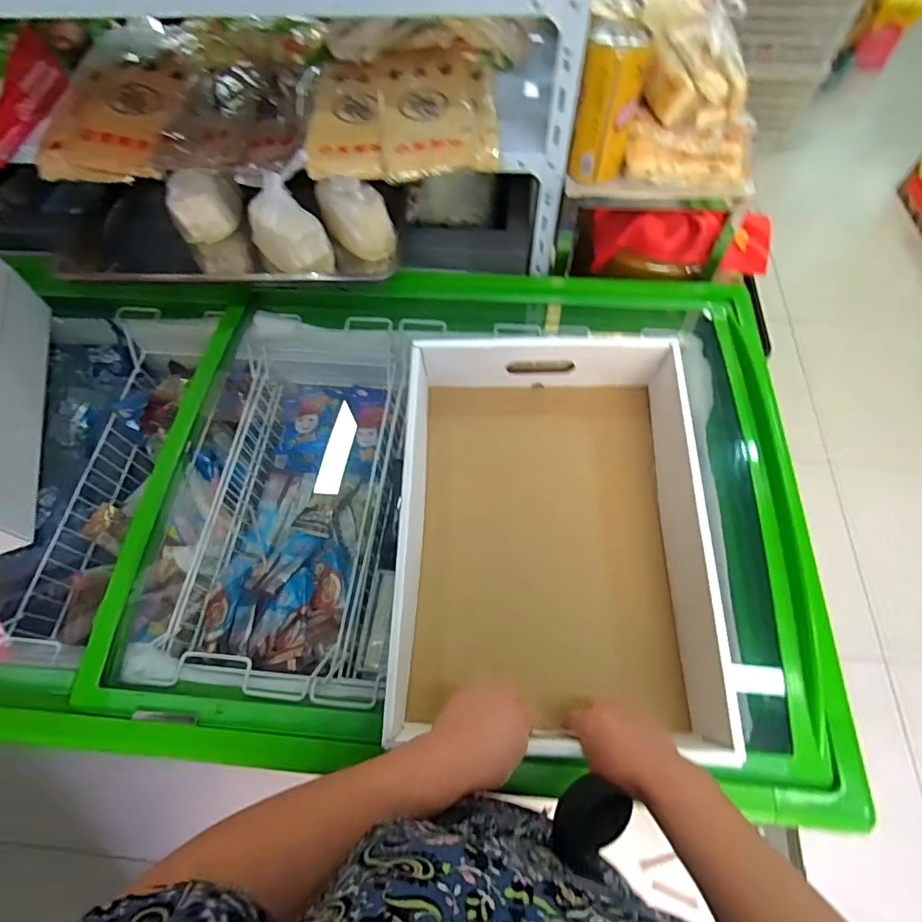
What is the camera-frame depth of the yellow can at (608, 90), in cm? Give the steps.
Edges: (622, 20), (596, 185)
Actual span across the view: about 25.0 cm
Apparent span = sqrt((622 - 596)^2 + (185 - 20)^2) = 167 px
Focal length: about 510 px
Distance from the camera = focal length * actual span / apparent span = 510 * 25.0 / 167 = 76.3 cm
